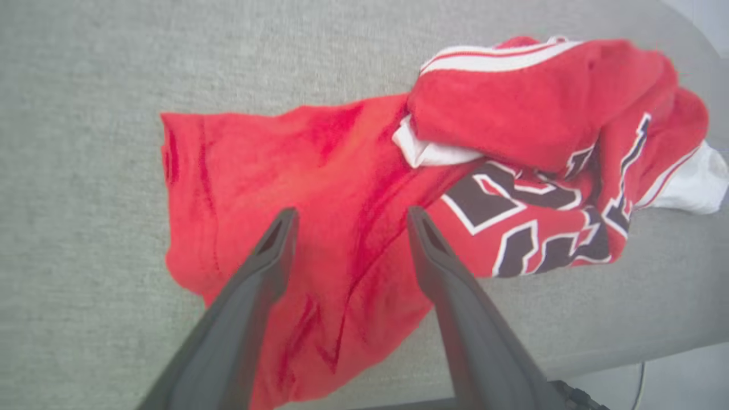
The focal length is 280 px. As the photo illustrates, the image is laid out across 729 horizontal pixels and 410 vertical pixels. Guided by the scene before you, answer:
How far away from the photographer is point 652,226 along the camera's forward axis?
0.214 meters

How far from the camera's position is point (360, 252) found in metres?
0.137

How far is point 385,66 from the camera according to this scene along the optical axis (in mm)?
173

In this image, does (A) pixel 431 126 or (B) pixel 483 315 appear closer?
(B) pixel 483 315

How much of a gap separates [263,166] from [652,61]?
204mm

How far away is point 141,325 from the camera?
121 mm

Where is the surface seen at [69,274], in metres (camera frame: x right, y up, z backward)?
(-0.128, -0.035, -0.116)

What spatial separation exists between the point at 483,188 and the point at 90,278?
18.3 cm

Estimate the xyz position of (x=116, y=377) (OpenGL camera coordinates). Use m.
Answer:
(-0.107, -0.080, -0.115)

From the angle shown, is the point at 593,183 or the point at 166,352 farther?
the point at 593,183

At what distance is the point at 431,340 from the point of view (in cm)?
15.4

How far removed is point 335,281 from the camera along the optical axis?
133 millimetres

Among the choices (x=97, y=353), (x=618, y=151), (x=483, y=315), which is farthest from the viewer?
(x=618, y=151)

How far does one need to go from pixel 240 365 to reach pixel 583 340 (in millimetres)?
230

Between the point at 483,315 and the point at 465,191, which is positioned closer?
the point at 483,315

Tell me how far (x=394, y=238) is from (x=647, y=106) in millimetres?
149

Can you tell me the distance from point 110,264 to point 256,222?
0.218 feet

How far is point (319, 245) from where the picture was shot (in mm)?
131

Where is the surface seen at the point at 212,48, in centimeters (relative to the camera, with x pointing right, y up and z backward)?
(-8.1, 8.0, -14.8)

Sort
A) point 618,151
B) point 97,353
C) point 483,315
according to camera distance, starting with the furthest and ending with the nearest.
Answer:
point 618,151 > point 97,353 > point 483,315

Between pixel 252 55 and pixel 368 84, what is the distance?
2.62 inches

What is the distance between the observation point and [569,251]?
12.8 cm

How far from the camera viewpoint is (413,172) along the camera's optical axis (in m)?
0.145
